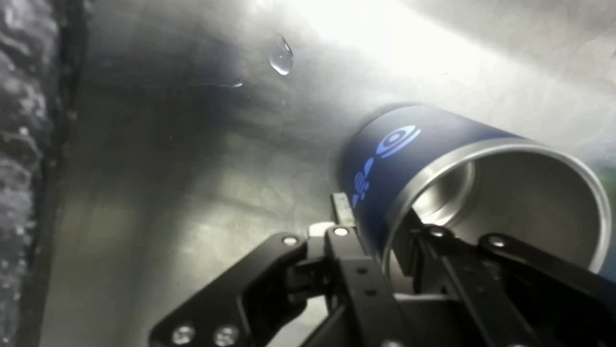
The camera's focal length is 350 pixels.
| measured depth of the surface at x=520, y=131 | 0.22 meters. |
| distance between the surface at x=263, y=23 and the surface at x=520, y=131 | 0.17 meters. |
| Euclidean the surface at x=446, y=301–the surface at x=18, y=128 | 0.11 meters. |
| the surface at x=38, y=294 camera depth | 0.09 meters. |
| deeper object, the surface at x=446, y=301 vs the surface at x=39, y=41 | The surface at x=446, y=301. |
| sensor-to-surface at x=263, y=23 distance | 0.19 meters. |
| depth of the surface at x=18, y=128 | 0.07 meters. |
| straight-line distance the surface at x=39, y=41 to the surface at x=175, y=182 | 0.15 meters. |
